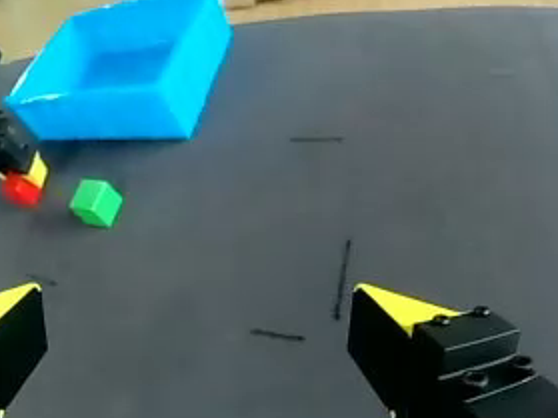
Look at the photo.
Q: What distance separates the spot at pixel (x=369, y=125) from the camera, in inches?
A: 13.6
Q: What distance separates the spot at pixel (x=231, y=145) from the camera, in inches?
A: 14.8
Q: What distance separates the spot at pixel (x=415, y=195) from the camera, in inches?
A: 11.8
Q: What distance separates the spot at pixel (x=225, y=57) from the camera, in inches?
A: 17.5
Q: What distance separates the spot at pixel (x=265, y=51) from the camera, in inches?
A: 17.1
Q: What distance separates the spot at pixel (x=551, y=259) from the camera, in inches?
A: 9.5
